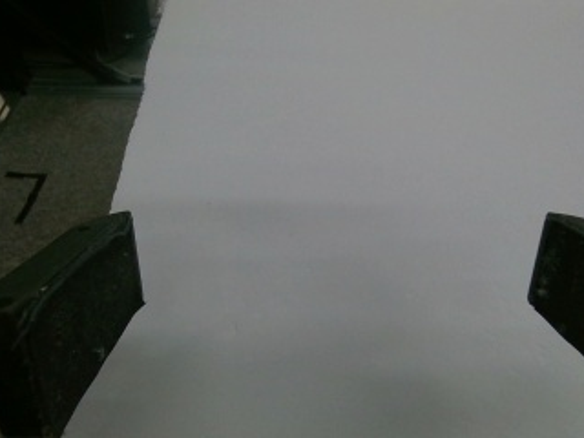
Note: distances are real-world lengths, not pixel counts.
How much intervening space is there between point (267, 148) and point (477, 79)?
0.472ft

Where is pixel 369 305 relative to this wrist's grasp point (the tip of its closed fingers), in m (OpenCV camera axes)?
(0.018, 0.029, 0.032)

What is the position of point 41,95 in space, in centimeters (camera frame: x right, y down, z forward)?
(-67.0, -32.9, 105.3)

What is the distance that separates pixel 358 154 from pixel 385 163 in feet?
0.045

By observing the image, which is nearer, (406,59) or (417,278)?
(417,278)

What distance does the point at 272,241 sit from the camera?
0.157 meters

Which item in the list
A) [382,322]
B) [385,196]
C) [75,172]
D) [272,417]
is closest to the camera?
[272,417]

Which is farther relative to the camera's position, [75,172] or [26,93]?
[26,93]

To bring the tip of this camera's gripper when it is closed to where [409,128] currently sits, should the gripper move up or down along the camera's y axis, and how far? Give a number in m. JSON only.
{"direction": "up", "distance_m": 0.049}

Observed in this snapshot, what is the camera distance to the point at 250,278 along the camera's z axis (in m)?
0.147

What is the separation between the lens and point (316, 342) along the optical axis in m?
0.134

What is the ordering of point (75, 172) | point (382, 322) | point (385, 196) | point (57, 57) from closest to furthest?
point (382, 322) → point (385, 196) → point (75, 172) → point (57, 57)

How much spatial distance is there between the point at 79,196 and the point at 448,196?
87.2 centimetres

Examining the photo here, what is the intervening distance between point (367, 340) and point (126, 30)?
1.140 meters

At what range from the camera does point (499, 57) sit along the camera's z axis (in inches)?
10.11

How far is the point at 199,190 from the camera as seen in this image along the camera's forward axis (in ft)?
0.558

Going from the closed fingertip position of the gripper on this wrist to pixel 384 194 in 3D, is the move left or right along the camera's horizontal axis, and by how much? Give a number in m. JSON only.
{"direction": "right", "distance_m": 0.031}

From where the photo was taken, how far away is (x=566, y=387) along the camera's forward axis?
0.130 metres

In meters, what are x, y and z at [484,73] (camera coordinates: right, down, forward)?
(0.119, -0.090, 0.243)

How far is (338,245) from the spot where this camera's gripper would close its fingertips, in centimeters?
4.8

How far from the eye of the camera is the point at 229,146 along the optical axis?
0.188 metres

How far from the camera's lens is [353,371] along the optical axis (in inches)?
5.08

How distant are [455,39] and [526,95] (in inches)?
2.61

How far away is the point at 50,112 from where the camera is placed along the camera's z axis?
1019 millimetres

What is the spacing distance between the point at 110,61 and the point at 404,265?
1140 mm

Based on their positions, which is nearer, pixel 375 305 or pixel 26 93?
pixel 375 305

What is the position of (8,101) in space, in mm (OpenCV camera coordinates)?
(-717, -297, 997)
